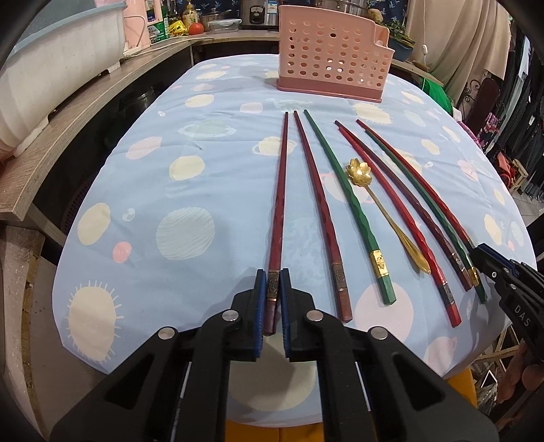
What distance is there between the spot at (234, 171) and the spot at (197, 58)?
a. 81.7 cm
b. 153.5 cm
a
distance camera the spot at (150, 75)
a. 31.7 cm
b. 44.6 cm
b
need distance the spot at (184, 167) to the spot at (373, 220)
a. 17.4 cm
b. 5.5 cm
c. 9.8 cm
a
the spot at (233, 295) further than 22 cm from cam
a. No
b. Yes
a
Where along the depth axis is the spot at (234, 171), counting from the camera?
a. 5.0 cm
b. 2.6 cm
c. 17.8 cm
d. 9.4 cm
c
